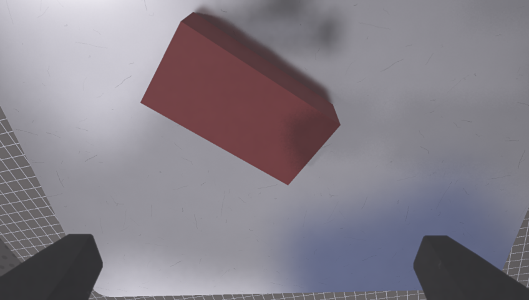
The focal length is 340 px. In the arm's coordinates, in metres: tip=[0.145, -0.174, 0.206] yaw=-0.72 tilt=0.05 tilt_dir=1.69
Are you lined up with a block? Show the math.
Block: pixel (239, 100)
Spot straight below the gripper: (266, 107)
Offset right in the image: about -0.015 m
Offset up in the image: about 0.004 m
Image right, in the arm's axes = (cos(yaw), sin(yaw)) = (cos(-0.72), sin(-0.72)) = (0.752, -0.659)
Image up, in the arm's axes = (-sin(yaw), cos(yaw)) = (0.659, 0.752)
Move = offset right * image right + offset up * image up = -0.015 * (0.752, -0.659) + 0.004 * (0.659, 0.752) = (-0.009, 0.013) m
Goal = tip + move = (0.145, -0.174) + (-0.009, 0.013) = (0.136, -0.161) m
Distance to move = sqrt((-0.009)^2 + 0.013^2) = 0.016 m
Lined up (within 0.02 m)? 0.016 < 0.02, so yes
